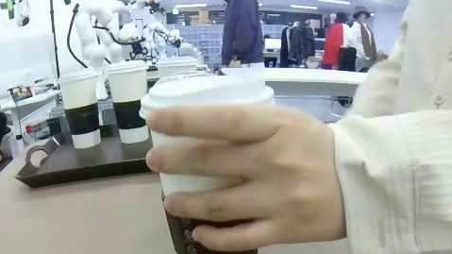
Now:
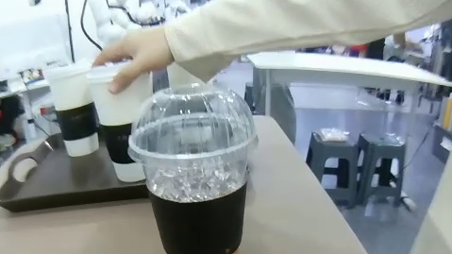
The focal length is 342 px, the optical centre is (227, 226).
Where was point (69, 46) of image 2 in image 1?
[55, 65]
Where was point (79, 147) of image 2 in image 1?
[85, 140]
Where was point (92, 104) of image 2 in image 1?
[96, 104]
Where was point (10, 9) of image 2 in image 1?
out of view
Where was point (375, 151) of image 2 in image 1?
hidden
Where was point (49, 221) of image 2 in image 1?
[67, 190]
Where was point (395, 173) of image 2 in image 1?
hidden
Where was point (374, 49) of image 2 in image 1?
[346, 62]
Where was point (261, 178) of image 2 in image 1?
hidden
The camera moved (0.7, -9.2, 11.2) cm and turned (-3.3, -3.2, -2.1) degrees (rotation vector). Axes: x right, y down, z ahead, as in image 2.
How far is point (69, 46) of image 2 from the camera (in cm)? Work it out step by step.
Match in image 1: (55, 65)
Lens distortion: too large to triangulate
Depth by eye ≈ 205.7 cm
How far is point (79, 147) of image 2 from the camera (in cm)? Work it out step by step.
Match in image 1: (85, 140)
Lens distortion: too large to triangulate
Depth by eye ≈ 57.3 cm
